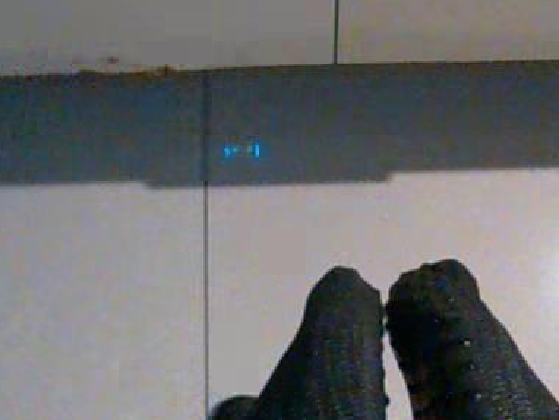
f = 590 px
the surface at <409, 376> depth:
0.080 metres
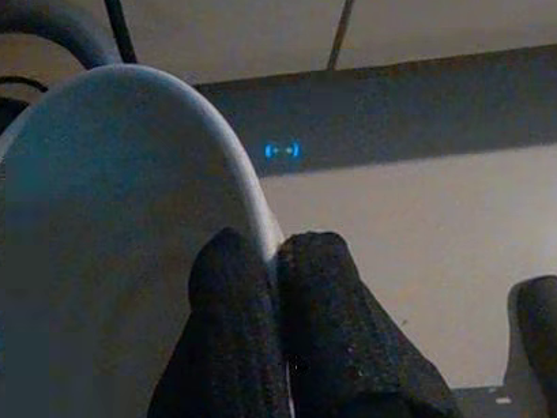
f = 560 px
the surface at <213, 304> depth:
0.074 metres
